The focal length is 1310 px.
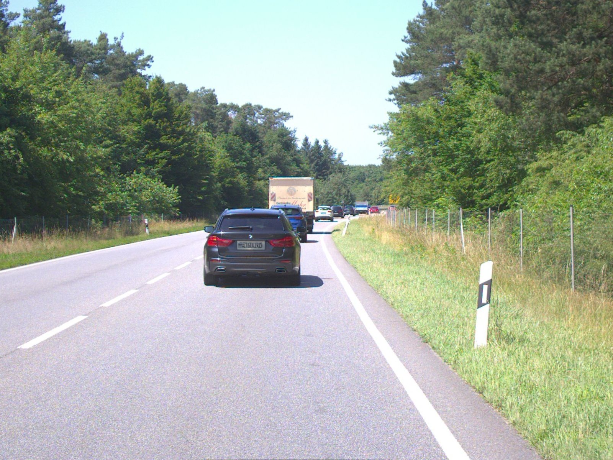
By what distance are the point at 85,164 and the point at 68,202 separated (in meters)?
3.80

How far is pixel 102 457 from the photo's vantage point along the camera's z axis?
7988mm

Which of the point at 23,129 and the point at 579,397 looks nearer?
the point at 579,397

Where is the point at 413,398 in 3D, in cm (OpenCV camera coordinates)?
(85, 133, 1042)

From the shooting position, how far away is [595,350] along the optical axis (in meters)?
13.8

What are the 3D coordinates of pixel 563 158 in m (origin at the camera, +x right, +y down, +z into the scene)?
(9.03, -2.49, 46.35)

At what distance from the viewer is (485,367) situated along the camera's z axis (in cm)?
1161

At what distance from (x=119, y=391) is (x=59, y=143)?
54.3m

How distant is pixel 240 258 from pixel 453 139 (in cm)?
4282

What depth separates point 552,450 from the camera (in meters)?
8.09

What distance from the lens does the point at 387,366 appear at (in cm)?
1264

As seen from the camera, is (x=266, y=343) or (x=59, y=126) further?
(x=59, y=126)

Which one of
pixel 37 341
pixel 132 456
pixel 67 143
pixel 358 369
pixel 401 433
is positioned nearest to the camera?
pixel 132 456

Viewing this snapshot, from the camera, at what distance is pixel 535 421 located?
9.07 m

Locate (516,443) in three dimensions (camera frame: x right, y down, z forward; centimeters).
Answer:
(136, 137, 853)

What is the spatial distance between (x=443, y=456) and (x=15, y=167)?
47059mm

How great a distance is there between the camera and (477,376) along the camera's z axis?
11487 millimetres

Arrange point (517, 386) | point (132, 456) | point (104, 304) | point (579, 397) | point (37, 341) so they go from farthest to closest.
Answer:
point (104, 304)
point (37, 341)
point (517, 386)
point (579, 397)
point (132, 456)

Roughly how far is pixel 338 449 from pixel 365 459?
331mm

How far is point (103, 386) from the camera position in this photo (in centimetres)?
1102

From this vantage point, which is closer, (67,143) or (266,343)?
(266,343)

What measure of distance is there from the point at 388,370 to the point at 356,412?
2.56m

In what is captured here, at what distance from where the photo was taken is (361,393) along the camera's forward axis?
35.2 ft
